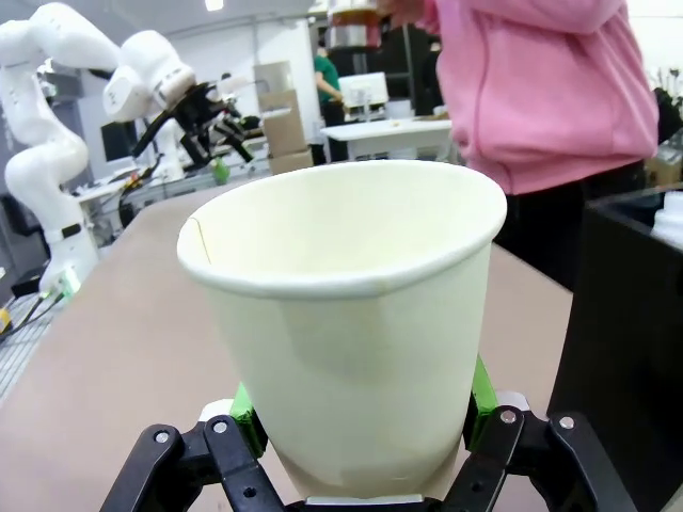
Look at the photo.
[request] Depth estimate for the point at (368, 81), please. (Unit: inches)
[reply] Approx. 195.6 in
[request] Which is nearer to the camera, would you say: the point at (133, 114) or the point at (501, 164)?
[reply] The point at (501, 164)
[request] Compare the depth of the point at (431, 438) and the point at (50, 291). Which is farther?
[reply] The point at (50, 291)
